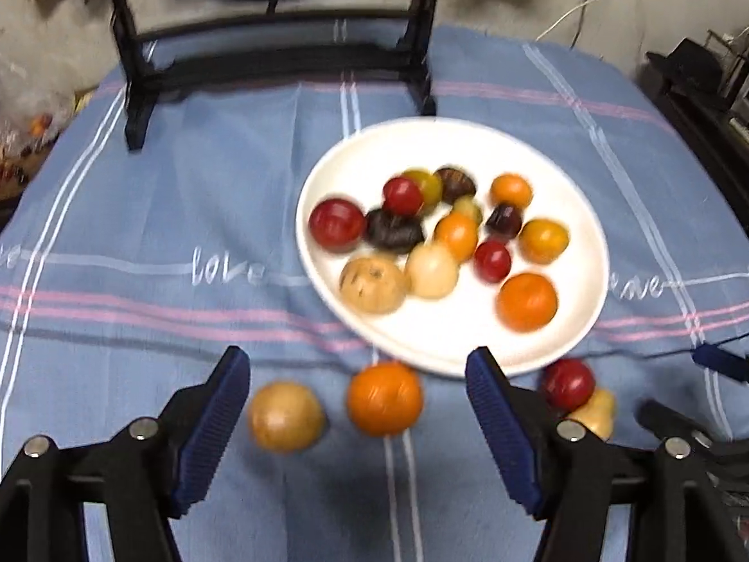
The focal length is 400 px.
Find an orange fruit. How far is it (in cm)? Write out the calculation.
Location: (385, 397)
Edge pixels: (346, 410), (423, 389)
Size in the image = √((423 − 346)² + (410 − 389)²) = 80 px
Physical size ≈ 4.6 cm
Depth = focal length × physical size ÷ size in the image = 400 × 4.6 ÷ 80 = 23.0 cm
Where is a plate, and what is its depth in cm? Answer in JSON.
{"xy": [538, 162], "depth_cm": 34.7}
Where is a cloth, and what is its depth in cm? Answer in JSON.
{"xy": [227, 200], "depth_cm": 33.4}
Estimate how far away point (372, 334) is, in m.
0.234
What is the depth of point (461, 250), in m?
0.284
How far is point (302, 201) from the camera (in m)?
0.298
